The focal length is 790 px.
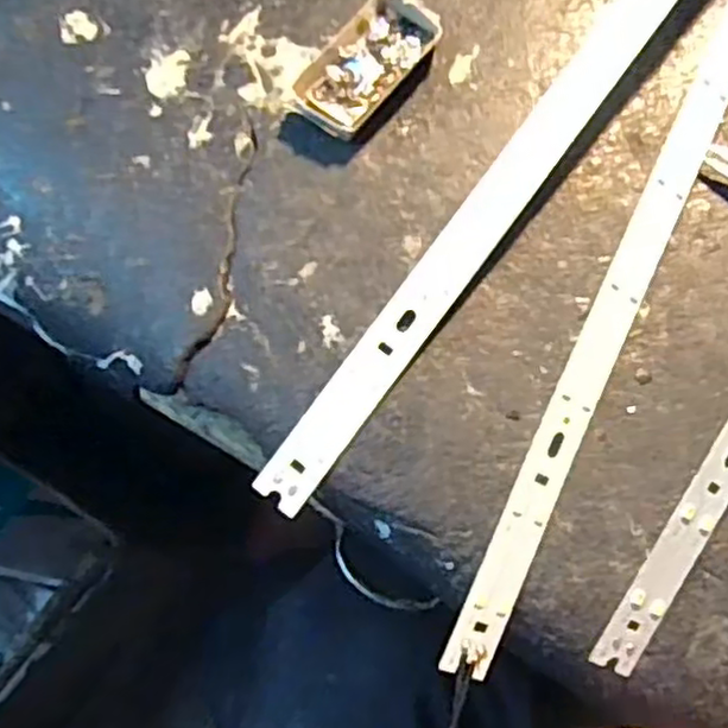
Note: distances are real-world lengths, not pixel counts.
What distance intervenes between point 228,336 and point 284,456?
3.9cm

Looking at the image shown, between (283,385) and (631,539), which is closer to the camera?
(631,539)

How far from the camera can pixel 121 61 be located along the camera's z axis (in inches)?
10.32

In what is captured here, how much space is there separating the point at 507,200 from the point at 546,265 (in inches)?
0.91

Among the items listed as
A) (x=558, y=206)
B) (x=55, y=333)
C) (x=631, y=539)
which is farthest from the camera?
(x=55, y=333)

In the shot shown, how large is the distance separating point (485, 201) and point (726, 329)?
8.0 cm

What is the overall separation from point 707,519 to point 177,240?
172mm

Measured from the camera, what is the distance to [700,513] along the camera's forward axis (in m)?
0.199

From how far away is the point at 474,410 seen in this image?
22.4 centimetres

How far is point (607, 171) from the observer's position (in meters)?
0.232

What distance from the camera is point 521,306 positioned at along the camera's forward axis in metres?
0.228

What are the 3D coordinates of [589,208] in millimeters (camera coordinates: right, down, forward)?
(69, -47, 229)

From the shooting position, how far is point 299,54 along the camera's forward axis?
25.4 centimetres

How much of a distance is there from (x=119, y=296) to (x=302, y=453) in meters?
0.074

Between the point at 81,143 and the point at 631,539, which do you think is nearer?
the point at 631,539

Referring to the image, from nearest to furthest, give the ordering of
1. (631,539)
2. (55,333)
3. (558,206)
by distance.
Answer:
(631,539) → (558,206) → (55,333)

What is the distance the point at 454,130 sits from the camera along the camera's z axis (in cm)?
24.1

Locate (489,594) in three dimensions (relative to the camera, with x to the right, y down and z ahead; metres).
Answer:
(0.034, 0.060, 0.210)

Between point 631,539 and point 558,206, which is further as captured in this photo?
point 558,206

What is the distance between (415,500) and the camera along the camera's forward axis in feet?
0.730

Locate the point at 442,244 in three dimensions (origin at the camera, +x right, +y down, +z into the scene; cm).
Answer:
(2.3, -3.5, 22.5)

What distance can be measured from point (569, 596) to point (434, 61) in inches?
6.59

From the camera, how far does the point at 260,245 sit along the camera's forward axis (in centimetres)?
24.2
